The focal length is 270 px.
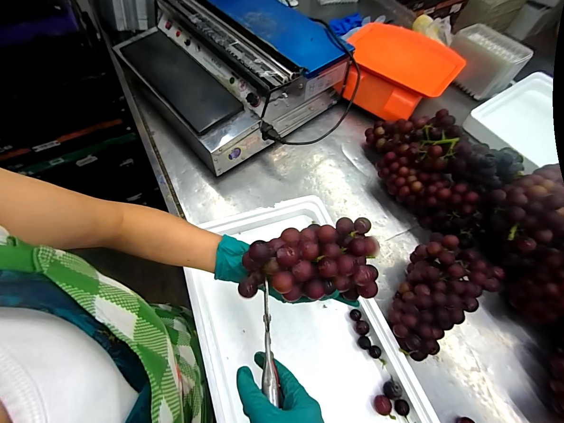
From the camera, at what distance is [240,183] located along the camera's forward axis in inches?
26.53

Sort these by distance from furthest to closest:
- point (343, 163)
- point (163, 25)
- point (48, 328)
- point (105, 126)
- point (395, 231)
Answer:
point (105, 126), point (163, 25), point (343, 163), point (395, 231), point (48, 328)

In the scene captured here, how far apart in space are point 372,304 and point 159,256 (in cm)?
38.0

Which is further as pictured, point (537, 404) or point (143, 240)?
point (537, 404)

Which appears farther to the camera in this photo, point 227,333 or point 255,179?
point 255,179

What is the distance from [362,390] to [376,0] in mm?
1488

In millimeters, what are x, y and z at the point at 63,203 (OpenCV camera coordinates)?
(-202, -8, 247)

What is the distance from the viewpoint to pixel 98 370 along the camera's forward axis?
16.5cm

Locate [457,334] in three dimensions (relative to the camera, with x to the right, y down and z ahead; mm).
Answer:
(342, 239, 520)

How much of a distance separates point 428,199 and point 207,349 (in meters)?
0.516

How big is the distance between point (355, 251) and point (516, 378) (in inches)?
18.13

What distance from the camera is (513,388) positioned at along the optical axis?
48.7 centimetres

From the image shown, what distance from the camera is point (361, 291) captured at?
0.342 metres

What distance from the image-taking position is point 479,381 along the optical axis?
48.5cm

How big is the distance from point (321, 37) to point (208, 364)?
76.1 cm

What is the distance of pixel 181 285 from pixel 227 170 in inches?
35.95

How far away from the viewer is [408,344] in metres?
0.435

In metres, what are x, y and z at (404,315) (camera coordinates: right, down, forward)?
(0.209, 0.178, 0.456)

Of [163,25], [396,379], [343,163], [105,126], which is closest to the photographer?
[396,379]

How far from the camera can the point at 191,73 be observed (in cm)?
70.0

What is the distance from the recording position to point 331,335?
1.588ft

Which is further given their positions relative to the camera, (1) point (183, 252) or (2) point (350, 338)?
(2) point (350, 338)

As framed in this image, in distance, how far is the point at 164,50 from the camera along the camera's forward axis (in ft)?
2.488
